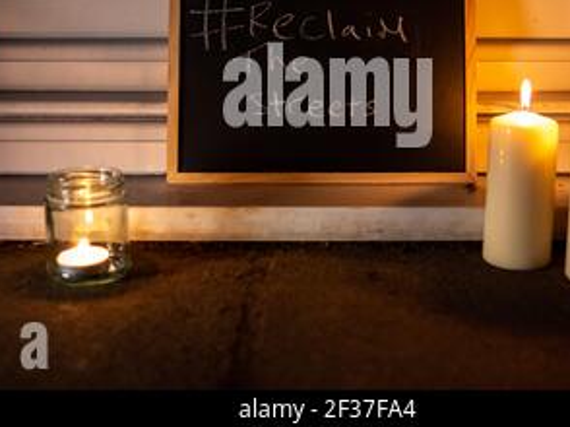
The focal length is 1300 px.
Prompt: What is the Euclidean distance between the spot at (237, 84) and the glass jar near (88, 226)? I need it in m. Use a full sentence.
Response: Measured point to point, the spot at (237, 84) and the glass jar near (88, 226) are 0.216m apart.

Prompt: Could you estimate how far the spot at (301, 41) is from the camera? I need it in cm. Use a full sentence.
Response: Seen from the camera, the spot at (301, 41) lies at a depth of 129.6cm.

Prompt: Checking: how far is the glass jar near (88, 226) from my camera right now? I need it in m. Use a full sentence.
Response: Seen from the camera, the glass jar near (88, 226) lies at a depth of 1.170m.

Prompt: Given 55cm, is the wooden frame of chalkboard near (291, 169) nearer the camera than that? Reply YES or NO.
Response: NO

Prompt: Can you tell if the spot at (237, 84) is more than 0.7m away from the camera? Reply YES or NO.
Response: YES

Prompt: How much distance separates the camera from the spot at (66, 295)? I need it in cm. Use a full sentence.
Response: The depth of the spot at (66, 295) is 111.5cm.

